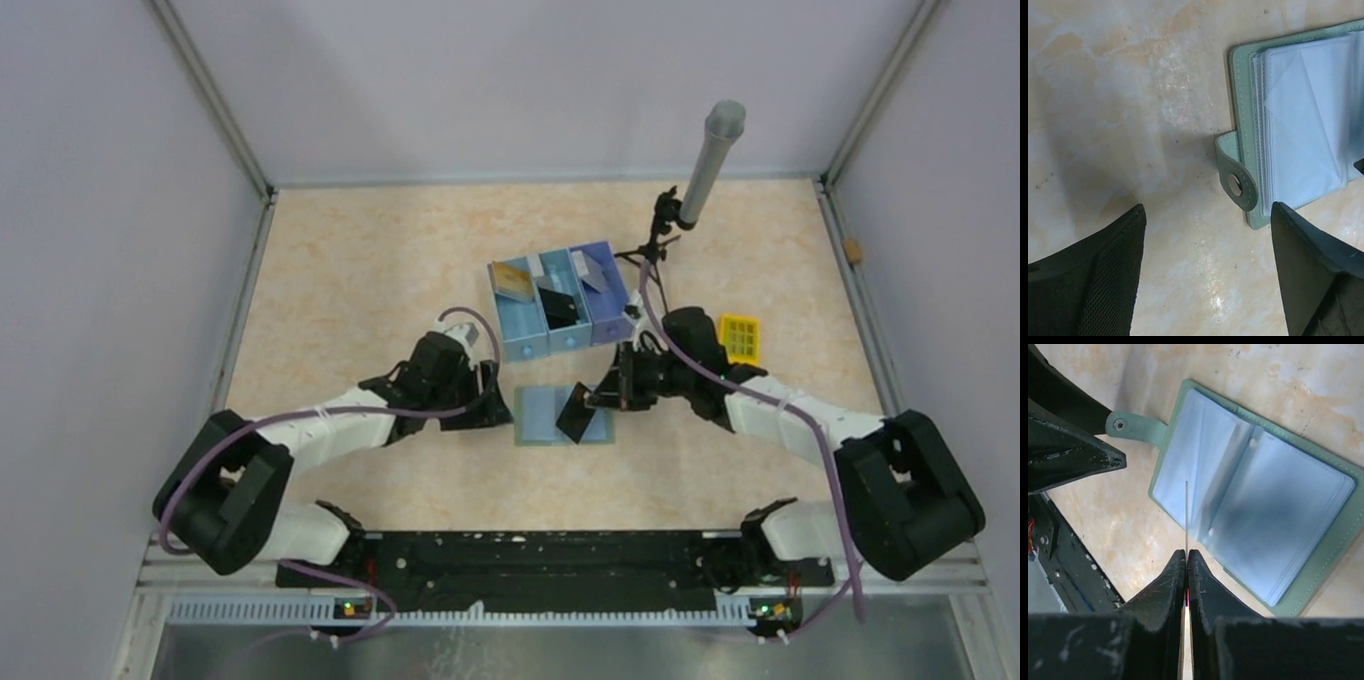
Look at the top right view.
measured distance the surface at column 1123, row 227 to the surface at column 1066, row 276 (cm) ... 4
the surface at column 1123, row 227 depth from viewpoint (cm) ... 11
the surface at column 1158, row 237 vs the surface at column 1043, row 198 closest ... surface at column 1043, row 198
